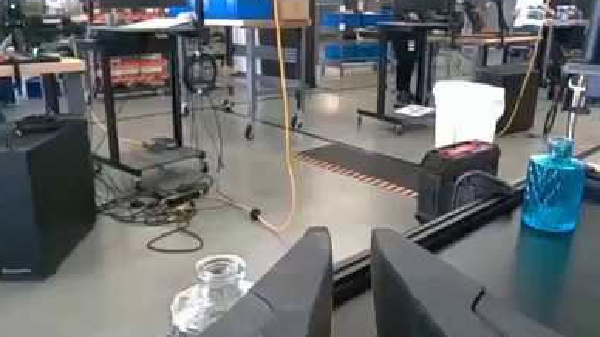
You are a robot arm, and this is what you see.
the spot at pixel (289, 17) range from camera: 4.2 m
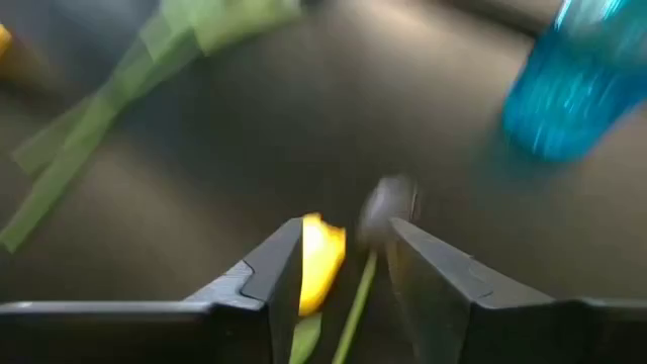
the spot at pixel (373, 246) range from camera: 0.2 m
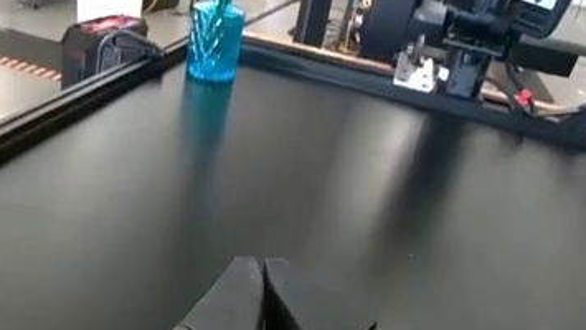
the spot at pixel (86, 0) range from camera: 2.9 m
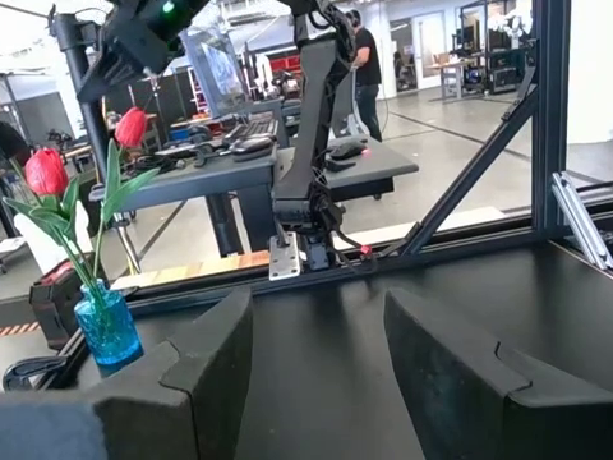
the spot at pixel (586, 371) range from camera: 0.4 m
